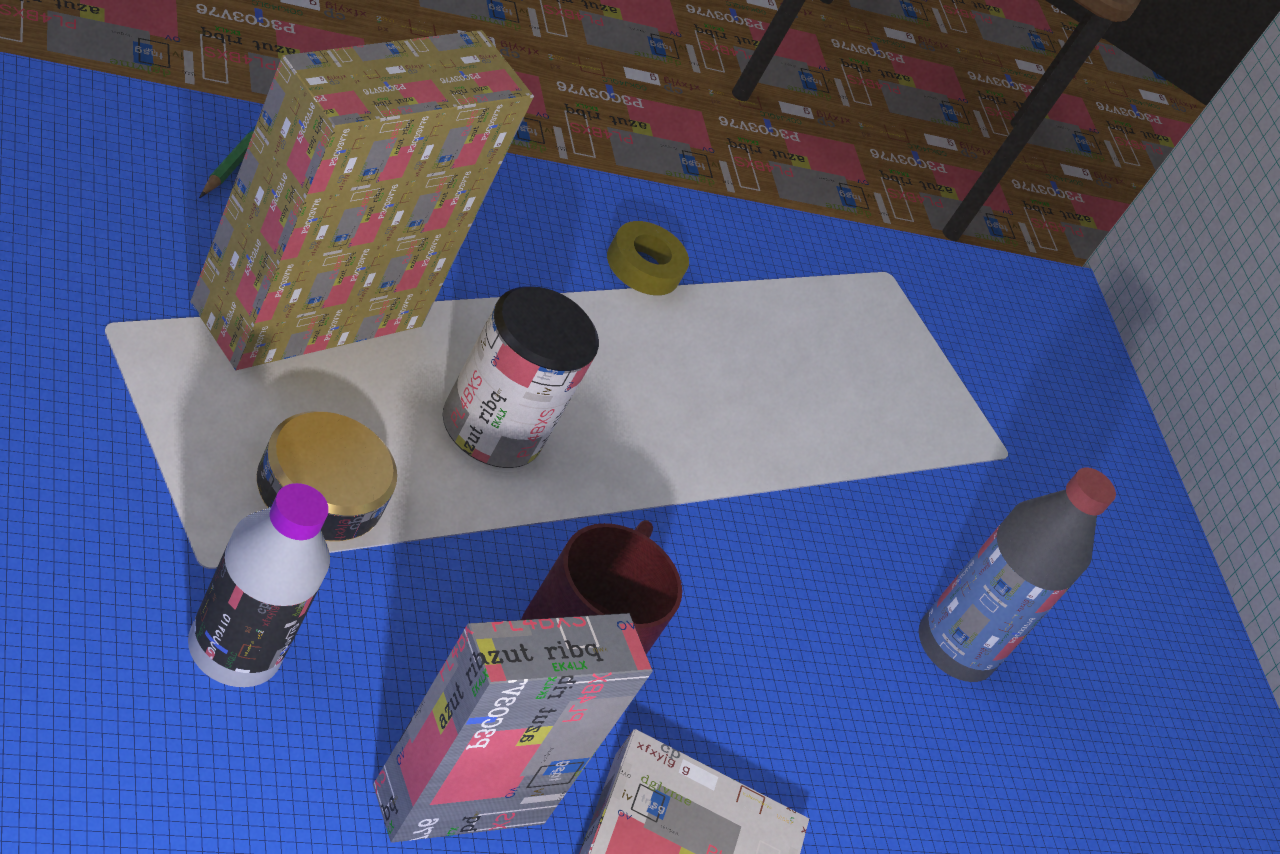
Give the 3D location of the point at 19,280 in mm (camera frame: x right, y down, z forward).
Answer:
(-405, -96, 1387)

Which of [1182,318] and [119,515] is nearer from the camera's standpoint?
[119,515]

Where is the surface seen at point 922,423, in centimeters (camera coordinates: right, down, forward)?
(22.1, -0.3, 166.6)

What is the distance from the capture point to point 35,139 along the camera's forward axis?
147.8cm

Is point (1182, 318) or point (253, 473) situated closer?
point (253, 473)

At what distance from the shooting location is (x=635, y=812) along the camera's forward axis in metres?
1.27

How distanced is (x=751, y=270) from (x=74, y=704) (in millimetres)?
712

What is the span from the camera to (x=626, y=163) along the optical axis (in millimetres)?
2980

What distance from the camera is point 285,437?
1341 millimetres

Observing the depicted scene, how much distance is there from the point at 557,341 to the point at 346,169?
18.3cm

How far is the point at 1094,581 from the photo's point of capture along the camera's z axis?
1.63 m

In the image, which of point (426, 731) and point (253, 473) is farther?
point (253, 473)

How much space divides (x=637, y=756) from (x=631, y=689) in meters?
0.14

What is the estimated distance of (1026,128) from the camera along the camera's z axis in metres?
3.03

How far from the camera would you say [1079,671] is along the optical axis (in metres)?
1.55

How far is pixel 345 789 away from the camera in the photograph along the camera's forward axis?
4.045 feet

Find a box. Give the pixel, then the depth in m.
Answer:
(510, 724), 1.156 m

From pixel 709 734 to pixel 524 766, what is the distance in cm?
20.2
